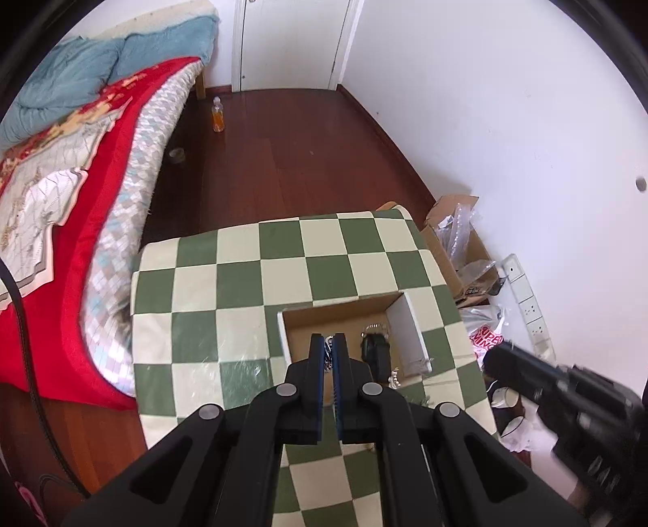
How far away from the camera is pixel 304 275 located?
0.395m

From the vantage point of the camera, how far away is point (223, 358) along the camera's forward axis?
0.312 metres

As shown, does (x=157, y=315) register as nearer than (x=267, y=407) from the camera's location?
No

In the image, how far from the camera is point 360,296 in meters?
0.396

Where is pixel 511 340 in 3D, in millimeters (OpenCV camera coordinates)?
(750, 264, 774)

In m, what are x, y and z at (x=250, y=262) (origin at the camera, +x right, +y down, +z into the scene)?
(-0.122, -0.020, 0.387)

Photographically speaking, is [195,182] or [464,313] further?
[195,182]

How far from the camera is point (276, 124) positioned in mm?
1344

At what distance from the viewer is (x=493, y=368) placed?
107mm

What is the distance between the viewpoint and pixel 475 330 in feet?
2.339

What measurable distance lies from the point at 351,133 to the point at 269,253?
137.8 cm

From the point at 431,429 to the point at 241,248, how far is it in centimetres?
38.6

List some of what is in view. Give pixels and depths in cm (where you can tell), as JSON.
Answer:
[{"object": "cardboard carton", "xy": [458, 243], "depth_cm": 89.5}, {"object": "open cardboard box", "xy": [401, 320], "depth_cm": 34.6}, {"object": "power strip", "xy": [527, 300], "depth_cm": 69.3}, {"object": "green-and-cream checkered table", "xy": [243, 284], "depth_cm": 36.9}, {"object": "orange bottle", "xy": [219, 116], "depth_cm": 114.6}, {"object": "red cover", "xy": [101, 196]}]

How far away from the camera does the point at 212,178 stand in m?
1.034

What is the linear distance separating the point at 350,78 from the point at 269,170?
128.0cm

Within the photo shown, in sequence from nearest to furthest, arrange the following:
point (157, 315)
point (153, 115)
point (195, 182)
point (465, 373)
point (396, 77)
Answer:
point (157, 315) < point (465, 373) < point (153, 115) < point (195, 182) < point (396, 77)

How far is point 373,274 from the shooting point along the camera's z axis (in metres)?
0.420

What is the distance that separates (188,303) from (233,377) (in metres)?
0.131
